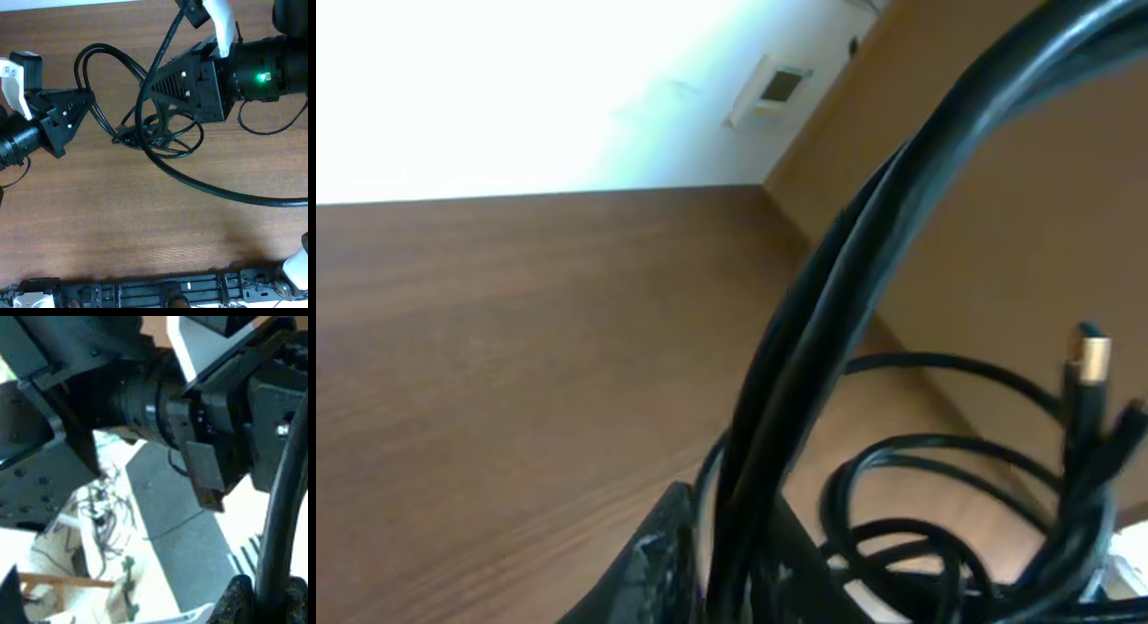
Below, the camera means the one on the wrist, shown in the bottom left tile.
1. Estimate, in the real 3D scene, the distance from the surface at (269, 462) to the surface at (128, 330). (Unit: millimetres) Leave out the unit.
103
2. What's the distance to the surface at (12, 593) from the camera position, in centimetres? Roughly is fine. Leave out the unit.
47
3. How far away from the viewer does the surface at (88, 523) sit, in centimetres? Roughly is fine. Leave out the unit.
279
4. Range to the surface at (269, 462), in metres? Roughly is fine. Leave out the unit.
0.22
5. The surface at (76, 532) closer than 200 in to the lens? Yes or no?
Yes
